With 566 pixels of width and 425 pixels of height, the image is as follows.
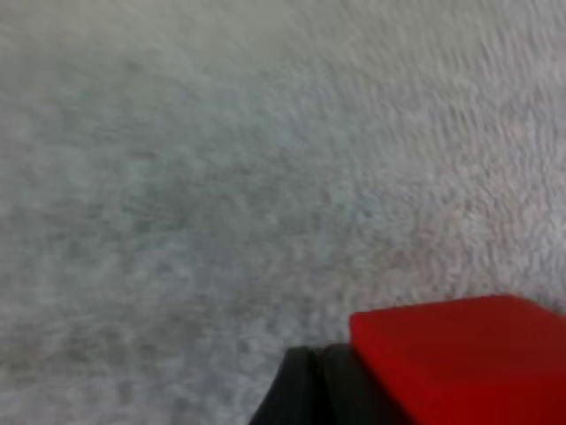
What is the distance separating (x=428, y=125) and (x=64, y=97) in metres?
0.078

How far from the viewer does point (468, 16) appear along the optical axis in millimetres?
119

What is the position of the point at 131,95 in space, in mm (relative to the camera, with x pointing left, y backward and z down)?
(34, -113, -27)

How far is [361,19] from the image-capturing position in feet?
0.385

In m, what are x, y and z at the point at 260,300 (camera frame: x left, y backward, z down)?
(0.007, -0.118, 0.017)

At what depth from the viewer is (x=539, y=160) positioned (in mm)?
122

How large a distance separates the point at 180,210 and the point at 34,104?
3.7cm

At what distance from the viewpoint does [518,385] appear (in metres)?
0.077

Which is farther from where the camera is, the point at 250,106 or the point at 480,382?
the point at 250,106

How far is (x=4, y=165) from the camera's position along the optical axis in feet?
0.366

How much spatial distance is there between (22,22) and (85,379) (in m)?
0.075

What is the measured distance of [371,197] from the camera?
11.9cm

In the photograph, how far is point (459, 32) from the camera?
0.392 feet

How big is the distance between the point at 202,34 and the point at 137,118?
0.073 feet

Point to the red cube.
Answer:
[460, 355]

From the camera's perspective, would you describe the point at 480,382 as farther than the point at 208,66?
No

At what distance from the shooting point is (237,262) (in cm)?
11.7
